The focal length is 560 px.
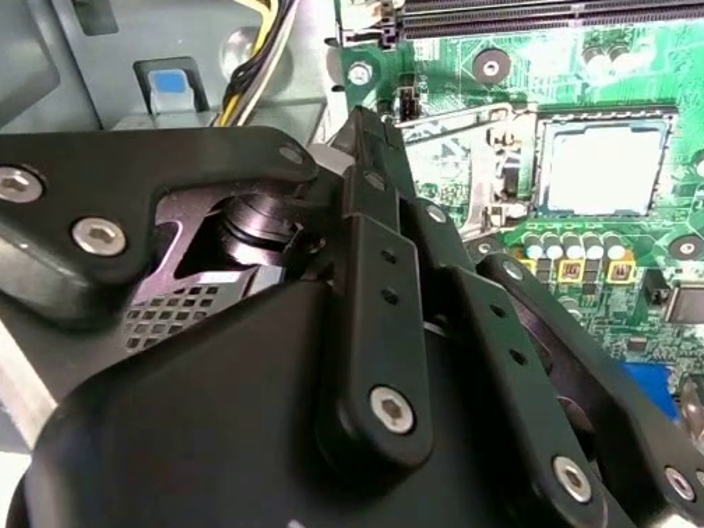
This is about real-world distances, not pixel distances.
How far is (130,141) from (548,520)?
3.30 inches

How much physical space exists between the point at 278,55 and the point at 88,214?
12.3cm

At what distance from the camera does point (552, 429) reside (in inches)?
3.16

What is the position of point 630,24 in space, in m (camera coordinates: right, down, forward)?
(0.083, -0.071, 0.166)

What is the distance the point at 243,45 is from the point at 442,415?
0.165 meters

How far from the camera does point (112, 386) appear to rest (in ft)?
0.195

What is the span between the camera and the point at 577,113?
0.186 meters

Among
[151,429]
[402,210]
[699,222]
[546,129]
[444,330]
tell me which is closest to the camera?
[151,429]

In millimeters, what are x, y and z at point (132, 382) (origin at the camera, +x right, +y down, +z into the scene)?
(-25, 13, 61)

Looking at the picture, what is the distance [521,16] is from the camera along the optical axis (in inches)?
6.53

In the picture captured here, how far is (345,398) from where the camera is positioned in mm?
66

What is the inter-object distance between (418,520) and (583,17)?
15.4 cm

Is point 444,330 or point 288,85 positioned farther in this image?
point 288,85

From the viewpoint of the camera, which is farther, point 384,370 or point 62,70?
point 62,70

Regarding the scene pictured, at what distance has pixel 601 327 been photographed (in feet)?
0.818

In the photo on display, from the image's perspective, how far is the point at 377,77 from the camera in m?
0.190

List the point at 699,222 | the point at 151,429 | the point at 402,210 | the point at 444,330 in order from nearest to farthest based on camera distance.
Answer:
the point at 151,429 → the point at 444,330 → the point at 402,210 → the point at 699,222

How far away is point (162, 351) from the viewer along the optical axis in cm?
6.8

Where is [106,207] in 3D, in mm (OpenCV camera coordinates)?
(-35, -8, 77)

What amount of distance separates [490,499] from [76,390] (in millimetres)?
53

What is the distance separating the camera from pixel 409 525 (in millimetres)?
64

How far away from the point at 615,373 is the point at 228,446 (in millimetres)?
85

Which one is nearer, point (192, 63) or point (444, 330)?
point (444, 330)
